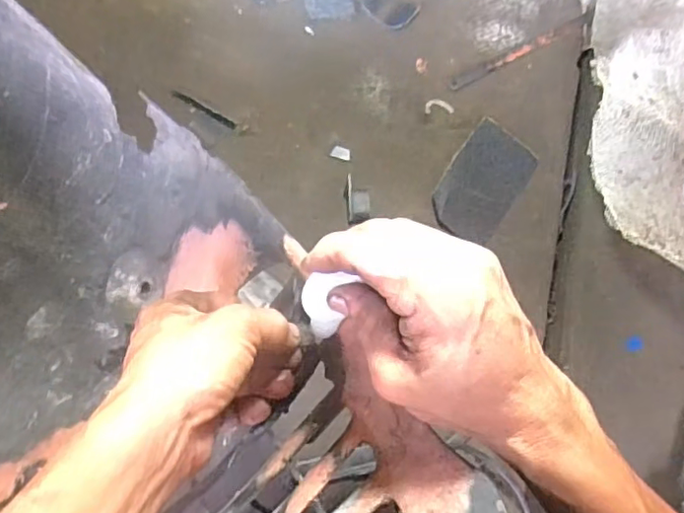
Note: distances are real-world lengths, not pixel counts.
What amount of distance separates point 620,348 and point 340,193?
0.28 metres

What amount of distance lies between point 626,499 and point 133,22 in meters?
0.59

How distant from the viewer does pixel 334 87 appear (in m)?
0.59

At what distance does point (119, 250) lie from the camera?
47.7 cm

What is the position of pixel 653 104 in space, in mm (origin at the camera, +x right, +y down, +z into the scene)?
(300, -147, 579)

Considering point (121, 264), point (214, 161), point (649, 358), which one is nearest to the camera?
point (214, 161)

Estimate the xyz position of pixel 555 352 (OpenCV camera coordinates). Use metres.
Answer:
(0.192, 0.087, 0.543)

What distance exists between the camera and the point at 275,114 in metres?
0.58

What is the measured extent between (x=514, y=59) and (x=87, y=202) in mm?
441

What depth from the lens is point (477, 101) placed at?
0.59 meters

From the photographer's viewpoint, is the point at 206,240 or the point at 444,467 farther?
the point at 206,240

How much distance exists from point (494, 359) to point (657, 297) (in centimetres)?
36.9

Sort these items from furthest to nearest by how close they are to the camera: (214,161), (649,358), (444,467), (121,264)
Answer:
(649,358) → (121,264) → (214,161) → (444,467)

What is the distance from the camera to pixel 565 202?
58.3 cm

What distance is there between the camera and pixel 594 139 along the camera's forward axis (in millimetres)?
548

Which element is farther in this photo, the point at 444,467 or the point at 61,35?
the point at 61,35

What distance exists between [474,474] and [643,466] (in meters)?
0.32

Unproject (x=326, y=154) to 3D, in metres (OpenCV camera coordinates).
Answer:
(-0.015, -0.099, 0.571)

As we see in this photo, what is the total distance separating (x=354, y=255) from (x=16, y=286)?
37.1 centimetres

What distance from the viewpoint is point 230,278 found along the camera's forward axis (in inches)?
15.56

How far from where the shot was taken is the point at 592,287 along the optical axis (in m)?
0.55

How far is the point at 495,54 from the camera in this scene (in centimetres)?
61.2

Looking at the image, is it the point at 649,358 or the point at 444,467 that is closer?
the point at 444,467
